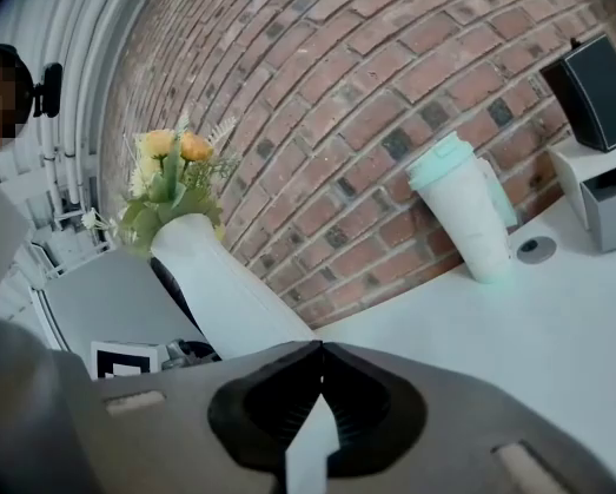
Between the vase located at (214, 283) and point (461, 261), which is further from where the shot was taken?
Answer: Point (461, 261).
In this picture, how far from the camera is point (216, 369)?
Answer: The camera is 6.2 cm from point (216, 369).
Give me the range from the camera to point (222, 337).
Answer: Estimated at 14.7 cm.
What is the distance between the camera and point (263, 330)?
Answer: Its depth is about 14.9 cm.
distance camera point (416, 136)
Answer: Roughly 23.4 cm from the viewpoint.
